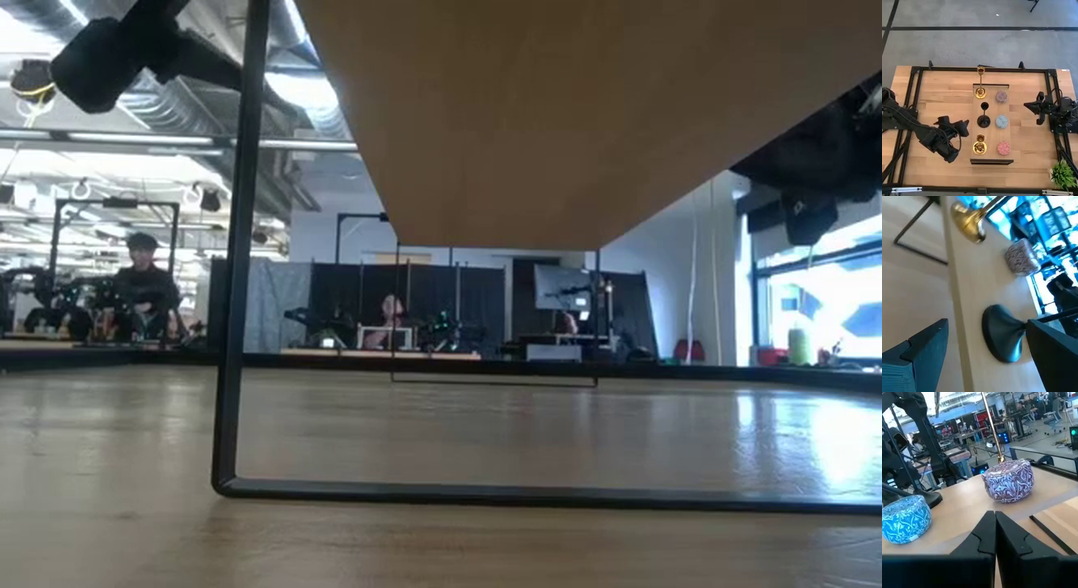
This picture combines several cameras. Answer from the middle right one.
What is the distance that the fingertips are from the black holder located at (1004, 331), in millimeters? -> Roughly 84 millimeters.
